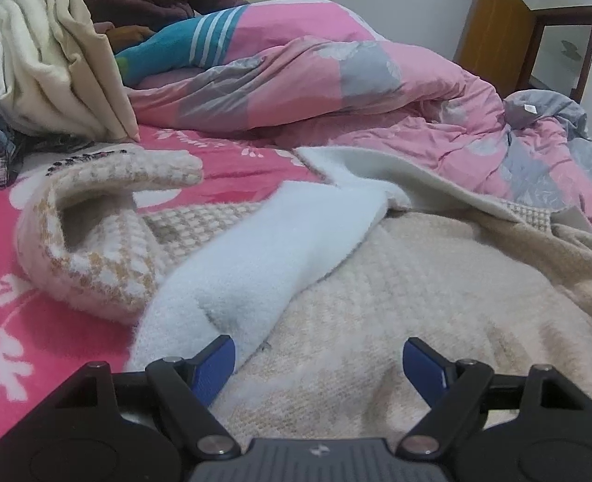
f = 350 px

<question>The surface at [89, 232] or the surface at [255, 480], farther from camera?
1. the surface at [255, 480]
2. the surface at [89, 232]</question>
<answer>2.</answer>
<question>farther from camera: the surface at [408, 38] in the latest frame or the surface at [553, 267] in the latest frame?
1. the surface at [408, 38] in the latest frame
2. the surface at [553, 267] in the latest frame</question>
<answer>1.</answer>
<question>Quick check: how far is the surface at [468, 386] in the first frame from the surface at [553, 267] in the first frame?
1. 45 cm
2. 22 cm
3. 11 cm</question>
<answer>1.</answer>
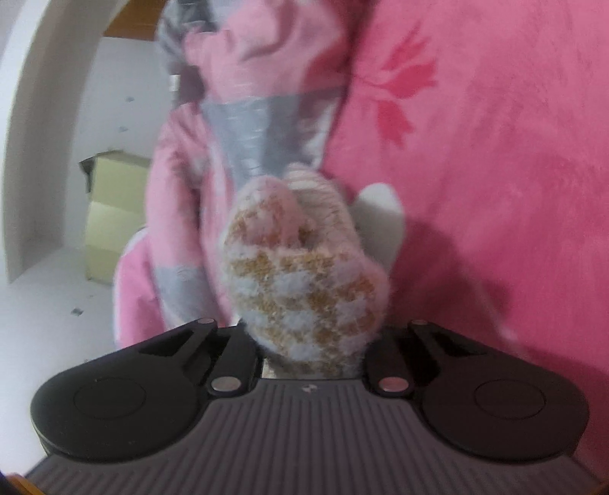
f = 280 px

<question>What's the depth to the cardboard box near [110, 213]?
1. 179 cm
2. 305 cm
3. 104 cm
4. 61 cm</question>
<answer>1.</answer>
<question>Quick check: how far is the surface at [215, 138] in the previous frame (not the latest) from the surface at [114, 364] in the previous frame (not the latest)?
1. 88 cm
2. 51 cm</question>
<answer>2.</answer>
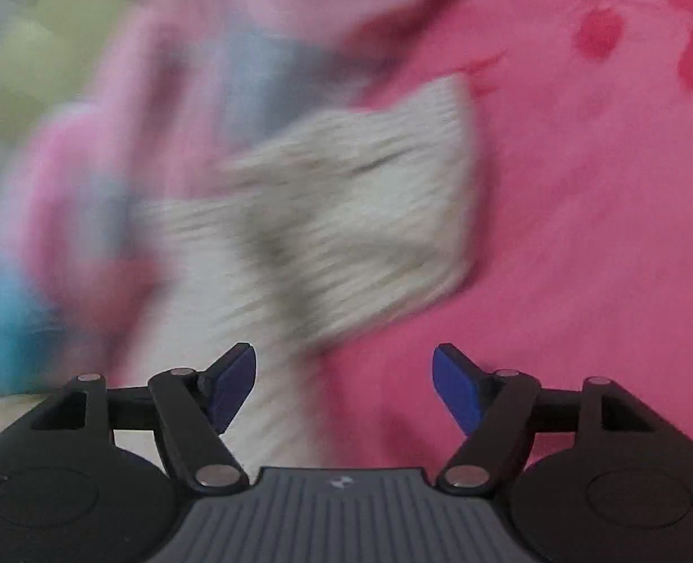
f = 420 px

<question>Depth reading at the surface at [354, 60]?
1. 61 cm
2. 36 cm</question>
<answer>2.</answer>
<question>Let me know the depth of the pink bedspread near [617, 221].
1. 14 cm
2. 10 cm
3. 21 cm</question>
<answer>1.</answer>
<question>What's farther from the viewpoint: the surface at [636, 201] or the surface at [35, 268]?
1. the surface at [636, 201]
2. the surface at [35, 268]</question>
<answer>2.</answer>
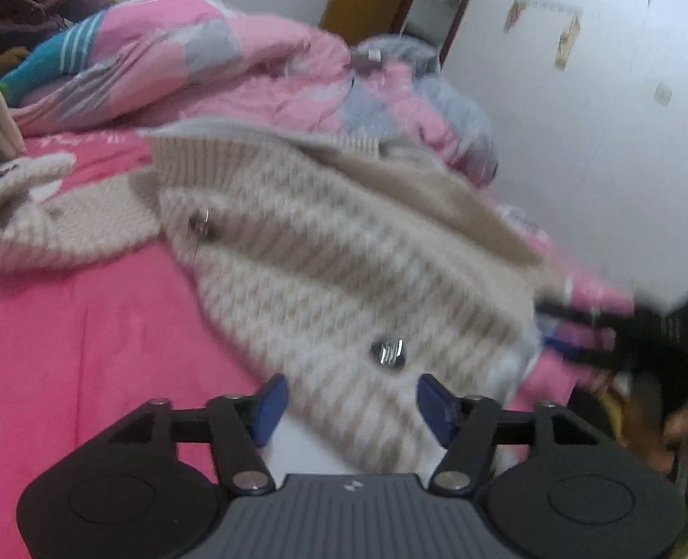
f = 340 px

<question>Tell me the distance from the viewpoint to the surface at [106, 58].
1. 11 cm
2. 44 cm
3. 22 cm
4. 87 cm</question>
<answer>2.</answer>
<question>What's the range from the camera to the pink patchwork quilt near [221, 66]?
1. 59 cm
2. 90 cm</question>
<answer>1.</answer>
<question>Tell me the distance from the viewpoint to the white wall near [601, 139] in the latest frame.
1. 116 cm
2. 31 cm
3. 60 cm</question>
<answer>1.</answer>
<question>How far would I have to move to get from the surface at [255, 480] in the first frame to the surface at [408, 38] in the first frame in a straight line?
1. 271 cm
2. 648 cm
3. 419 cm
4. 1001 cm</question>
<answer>1.</answer>
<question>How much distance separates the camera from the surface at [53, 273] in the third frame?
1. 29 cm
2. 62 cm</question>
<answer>2.</answer>
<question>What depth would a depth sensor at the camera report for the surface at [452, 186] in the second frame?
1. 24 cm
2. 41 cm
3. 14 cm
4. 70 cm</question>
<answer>3.</answer>
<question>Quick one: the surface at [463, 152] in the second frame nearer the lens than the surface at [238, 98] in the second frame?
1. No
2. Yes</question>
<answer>2.</answer>
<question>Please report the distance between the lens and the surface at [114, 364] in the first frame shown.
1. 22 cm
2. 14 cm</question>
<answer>2.</answer>
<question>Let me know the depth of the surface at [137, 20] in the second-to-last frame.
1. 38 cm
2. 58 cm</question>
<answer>2.</answer>
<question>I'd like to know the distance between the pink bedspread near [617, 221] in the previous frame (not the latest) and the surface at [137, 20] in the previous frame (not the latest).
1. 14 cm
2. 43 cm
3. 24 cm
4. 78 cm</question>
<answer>4.</answer>
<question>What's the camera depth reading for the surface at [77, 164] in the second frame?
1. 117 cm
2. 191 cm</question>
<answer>2.</answer>
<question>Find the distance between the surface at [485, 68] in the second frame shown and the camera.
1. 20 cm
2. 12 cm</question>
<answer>2.</answer>
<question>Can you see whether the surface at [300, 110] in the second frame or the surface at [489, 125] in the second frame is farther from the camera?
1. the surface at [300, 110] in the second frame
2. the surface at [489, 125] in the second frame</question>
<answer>1.</answer>
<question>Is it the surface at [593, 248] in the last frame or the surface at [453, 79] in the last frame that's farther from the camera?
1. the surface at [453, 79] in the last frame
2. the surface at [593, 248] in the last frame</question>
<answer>1.</answer>
